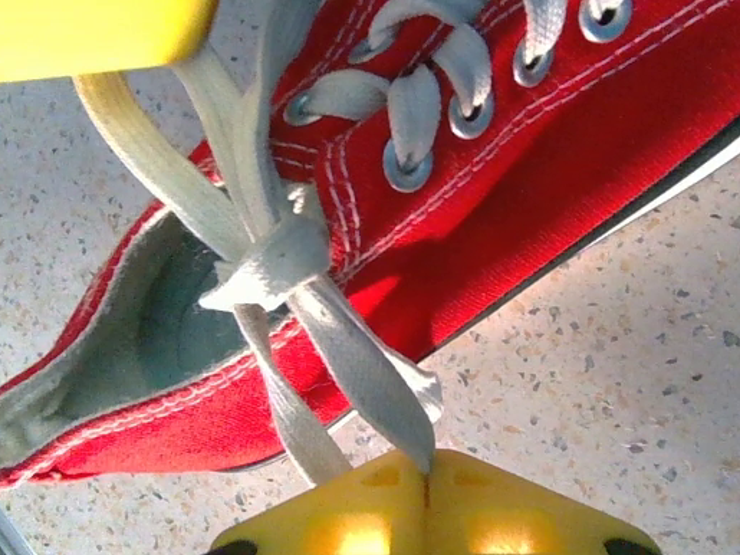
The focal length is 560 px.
Question: Which way would a fan aimed from the knot at (285,260) at the red shoe at (598,120) push the air, right or left as seen by the camera?
A: right B: left
Answer: A

Question: Suppose something hits the red shoe at (598,120) on the side opposite the knot at (285,260). Does the red shoe at (598,120) move right or left in the image?
A: left B: right
Answer: A

